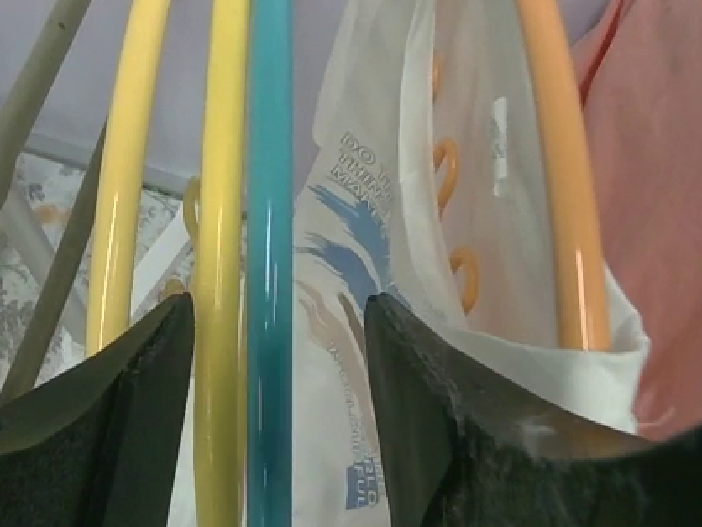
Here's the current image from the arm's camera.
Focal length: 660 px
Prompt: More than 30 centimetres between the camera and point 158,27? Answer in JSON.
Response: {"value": false}

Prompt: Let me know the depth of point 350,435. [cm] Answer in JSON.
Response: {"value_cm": 53.4}

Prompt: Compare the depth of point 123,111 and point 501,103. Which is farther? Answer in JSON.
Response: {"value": "point 501,103"}

